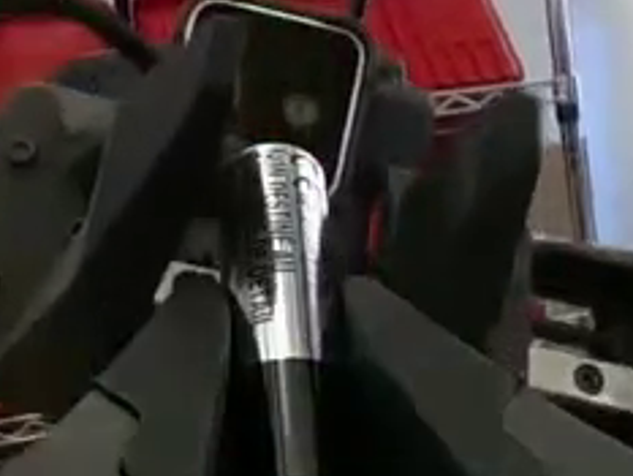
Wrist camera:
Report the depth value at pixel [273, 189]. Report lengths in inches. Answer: ~4.2 in.
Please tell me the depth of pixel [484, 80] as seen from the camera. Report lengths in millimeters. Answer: ~1060 mm.
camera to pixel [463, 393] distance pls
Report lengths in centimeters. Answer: ~7.7 cm.
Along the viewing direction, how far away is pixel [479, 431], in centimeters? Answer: ~7.1 cm.
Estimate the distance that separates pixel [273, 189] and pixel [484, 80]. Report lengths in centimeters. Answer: ~99.3 cm.
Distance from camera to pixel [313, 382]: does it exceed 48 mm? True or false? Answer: True.
